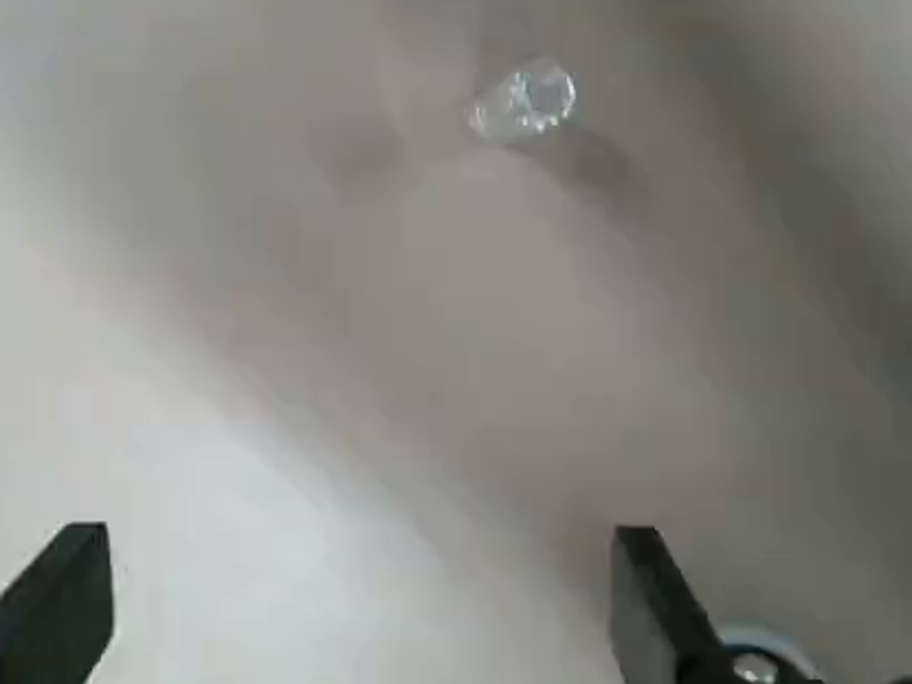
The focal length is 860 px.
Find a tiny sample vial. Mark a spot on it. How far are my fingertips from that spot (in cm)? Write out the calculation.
Where the fingertips would meet: pixel (367, 537), depth ≈ 15.6 cm
Tiny sample vial: pixel (524, 102), depth ≈ 40.3 cm
Forward = object depth - fingertip depth = 40.3 - 15.6 = 24.7 cm
Right of the fingertips ≈ 6.1 cm
Down from the fingertips ≈ -12.5 cm
Total distance = sqrt(forward^2 + right^2 + down^2) = sqrt(24.7^2 + 6.1^2 + (-12.5)^2) = 28.3 cm
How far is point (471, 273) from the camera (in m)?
0.406
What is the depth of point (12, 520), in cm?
38.5
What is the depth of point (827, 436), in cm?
43.8
